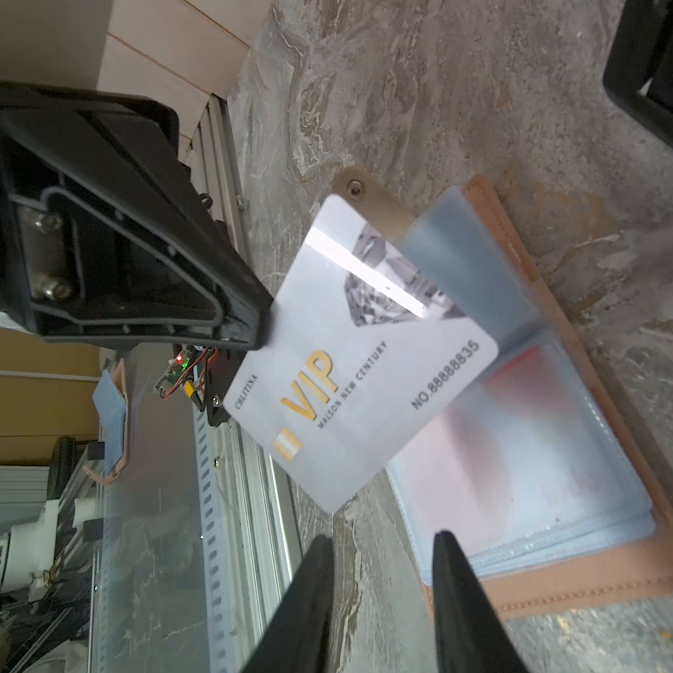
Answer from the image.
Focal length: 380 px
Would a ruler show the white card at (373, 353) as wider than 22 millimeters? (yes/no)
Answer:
yes
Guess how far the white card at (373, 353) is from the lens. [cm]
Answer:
9.9 centimeters
